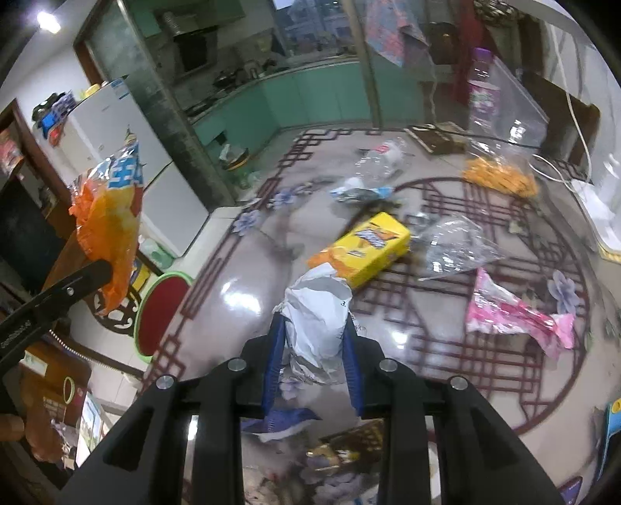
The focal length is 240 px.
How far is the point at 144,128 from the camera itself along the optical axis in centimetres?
115.5

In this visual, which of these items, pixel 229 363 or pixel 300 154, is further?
pixel 300 154

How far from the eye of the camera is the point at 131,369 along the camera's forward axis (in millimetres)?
517

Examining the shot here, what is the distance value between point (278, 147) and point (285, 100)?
622 mm

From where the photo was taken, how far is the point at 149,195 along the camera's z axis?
1.340m

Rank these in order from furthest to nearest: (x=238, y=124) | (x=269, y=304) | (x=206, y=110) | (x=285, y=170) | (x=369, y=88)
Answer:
(x=238, y=124) > (x=206, y=110) > (x=369, y=88) > (x=285, y=170) > (x=269, y=304)

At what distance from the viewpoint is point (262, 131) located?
7.827 feet

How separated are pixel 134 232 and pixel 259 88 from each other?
281.0 cm

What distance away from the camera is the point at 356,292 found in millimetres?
303

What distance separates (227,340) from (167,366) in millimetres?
127

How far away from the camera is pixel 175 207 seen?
157.8 centimetres

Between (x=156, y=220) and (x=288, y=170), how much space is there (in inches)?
54.95

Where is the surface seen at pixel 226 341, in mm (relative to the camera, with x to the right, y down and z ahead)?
(-120, 113, 311)

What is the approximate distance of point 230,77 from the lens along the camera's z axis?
1.916 meters

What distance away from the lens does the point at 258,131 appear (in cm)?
231.6

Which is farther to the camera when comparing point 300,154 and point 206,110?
point 206,110

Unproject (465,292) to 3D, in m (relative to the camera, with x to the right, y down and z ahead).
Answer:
(0.195, 0.039, 0.257)

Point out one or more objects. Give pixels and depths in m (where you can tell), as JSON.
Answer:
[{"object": "clear bag", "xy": [457, 248]}, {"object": "pink wrapper", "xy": [513, 315], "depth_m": 0.190}, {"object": "yellow carton", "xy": [366, 248], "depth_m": 0.292}]
